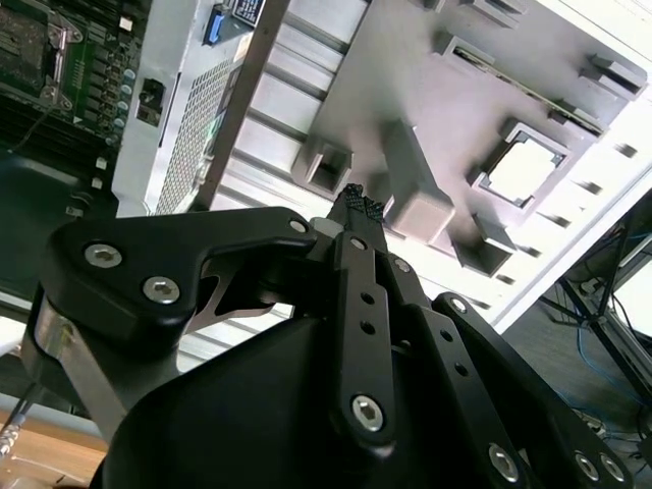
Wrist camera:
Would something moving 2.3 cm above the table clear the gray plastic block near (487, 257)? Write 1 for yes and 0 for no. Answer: 0
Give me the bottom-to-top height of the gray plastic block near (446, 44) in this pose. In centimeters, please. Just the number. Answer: 2.5
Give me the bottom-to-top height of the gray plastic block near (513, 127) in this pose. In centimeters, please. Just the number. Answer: 1.6
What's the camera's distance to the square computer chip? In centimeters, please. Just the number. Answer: 29.6
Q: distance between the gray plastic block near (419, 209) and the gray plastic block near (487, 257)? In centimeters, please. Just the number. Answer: 19.1
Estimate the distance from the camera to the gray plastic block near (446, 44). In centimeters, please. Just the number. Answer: 28.5
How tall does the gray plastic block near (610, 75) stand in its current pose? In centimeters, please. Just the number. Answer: 2.6
